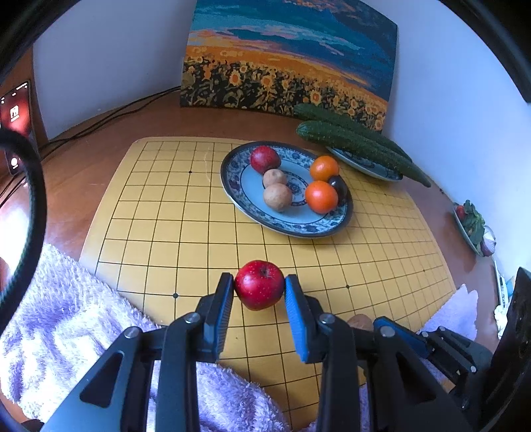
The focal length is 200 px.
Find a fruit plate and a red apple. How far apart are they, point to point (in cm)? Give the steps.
Fruit plate: pixel (259, 212), depth ≈ 18.2 cm
Red apple: pixel (260, 284), depth ≈ 10.7 cm
Difference in the image plane ≈ 4.4 cm
Depth difference = 18.2 - 10.7 = 7.5 cm
Distance = √(difference in the image plane² + depth difference²) = √(4.4² + 7.5²) = 8.7 cm
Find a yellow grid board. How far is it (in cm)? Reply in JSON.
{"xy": [173, 226], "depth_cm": 16.3}
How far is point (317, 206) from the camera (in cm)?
18.7
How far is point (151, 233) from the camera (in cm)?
15.4
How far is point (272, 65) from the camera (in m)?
0.304
